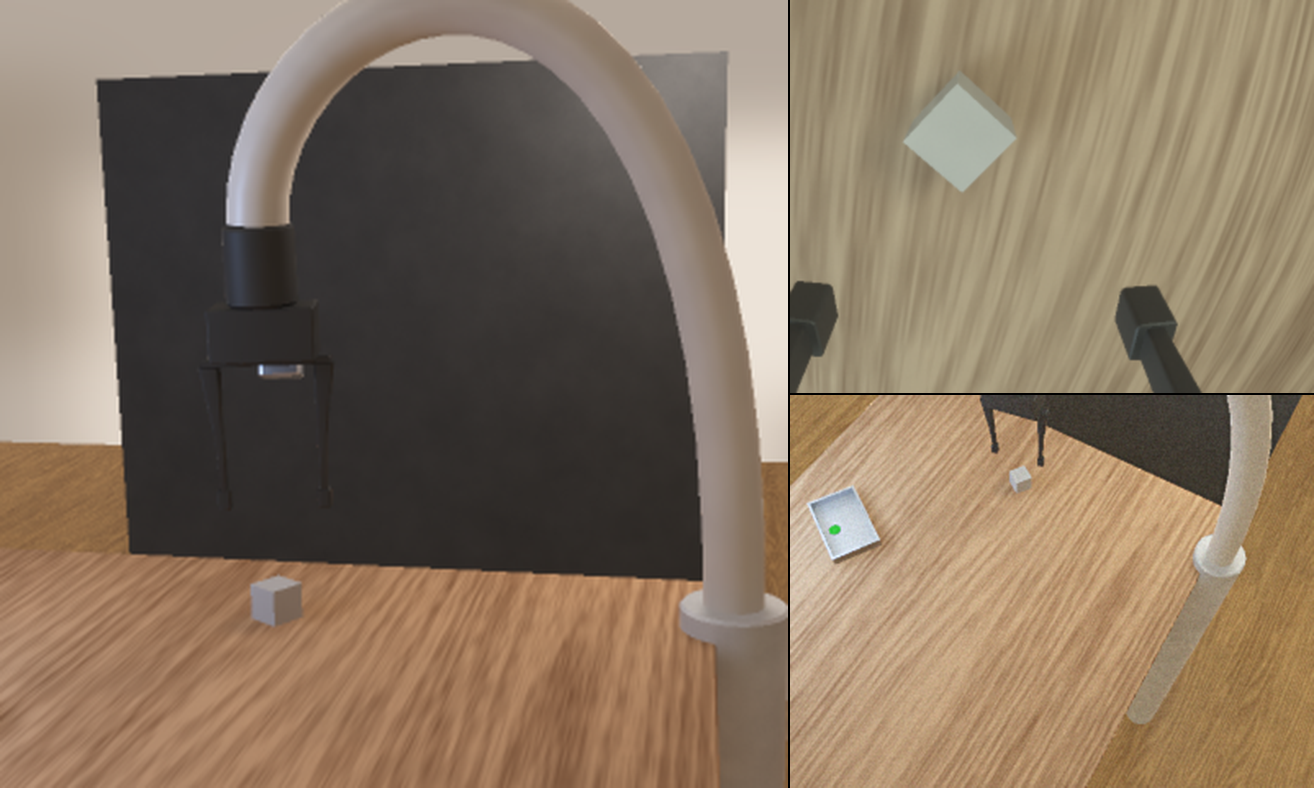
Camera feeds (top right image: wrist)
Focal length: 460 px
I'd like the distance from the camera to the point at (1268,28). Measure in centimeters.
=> Roughly 21.0 cm from the viewpoint.
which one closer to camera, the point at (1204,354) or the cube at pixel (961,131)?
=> The cube at pixel (961,131) is closer to the camera.
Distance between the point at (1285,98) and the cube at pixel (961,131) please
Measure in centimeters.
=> The distance is about 17.3 cm.
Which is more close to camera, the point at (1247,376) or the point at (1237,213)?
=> The point at (1237,213) is nearer the lens.
